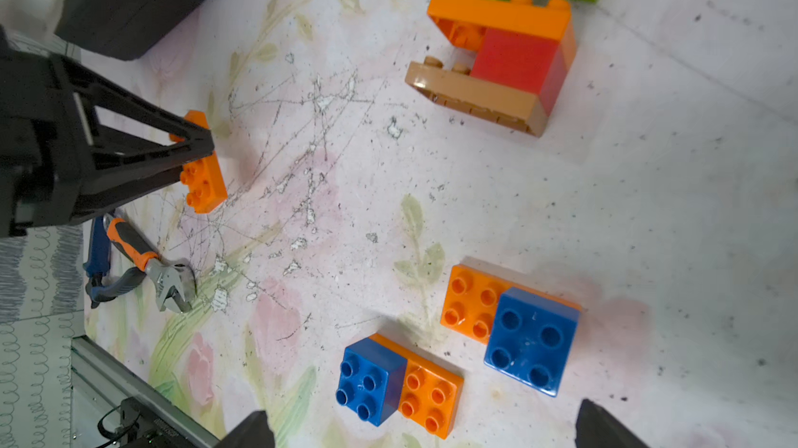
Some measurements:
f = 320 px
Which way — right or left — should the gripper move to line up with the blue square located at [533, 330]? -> Right.
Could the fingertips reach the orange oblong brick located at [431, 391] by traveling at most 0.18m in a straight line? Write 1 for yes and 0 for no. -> 1
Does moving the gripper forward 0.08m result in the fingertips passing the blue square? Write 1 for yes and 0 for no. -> 1
